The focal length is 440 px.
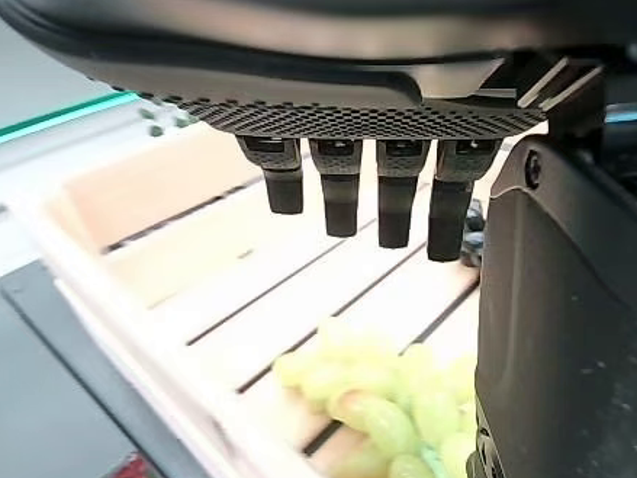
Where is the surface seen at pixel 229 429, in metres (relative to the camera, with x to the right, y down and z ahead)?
(-0.032, 0.069, 0.160)

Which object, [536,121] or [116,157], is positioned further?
[116,157]

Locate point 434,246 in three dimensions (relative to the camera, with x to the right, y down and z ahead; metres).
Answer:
(0.045, 0.003, 0.165)

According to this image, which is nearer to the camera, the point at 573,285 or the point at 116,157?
the point at 573,285

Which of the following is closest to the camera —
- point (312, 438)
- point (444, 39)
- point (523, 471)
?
point (444, 39)

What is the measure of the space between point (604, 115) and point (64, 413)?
352 millimetres

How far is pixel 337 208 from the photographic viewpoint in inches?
6.53

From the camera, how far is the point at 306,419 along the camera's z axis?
274 mm

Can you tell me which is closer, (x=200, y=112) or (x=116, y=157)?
(x=200, y=112)

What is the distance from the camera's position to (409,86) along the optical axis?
0.06 m

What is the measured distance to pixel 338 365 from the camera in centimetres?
27.4

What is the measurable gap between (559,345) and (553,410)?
0.01 m

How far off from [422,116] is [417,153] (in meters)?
0.04

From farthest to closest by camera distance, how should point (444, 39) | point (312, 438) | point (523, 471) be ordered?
point (312, 438), point (523, 471), point (444, 39)

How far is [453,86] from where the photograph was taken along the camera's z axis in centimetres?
6.1

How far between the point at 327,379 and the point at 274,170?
0.16 meters

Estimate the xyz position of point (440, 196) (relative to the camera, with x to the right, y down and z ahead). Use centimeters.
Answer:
(4.2, -1.4, 14.7)

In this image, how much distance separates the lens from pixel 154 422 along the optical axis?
0.29 metres

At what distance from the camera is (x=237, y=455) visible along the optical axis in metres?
0.17

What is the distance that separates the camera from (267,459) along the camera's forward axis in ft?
0.48

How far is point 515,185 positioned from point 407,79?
0.03m

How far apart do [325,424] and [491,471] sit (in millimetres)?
194

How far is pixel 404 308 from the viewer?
1.087 ft
